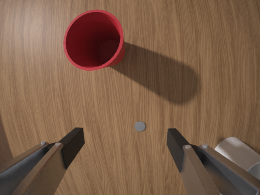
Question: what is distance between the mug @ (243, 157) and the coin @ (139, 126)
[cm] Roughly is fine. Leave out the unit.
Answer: 20

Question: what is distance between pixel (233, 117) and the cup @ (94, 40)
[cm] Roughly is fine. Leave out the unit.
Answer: 30

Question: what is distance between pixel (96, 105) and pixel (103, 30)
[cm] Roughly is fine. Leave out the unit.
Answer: 13

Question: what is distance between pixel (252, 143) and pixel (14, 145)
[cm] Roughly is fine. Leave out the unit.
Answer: 63

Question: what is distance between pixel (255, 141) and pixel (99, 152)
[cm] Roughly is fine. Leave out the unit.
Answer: 37

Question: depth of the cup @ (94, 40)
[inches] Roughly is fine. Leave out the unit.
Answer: 8

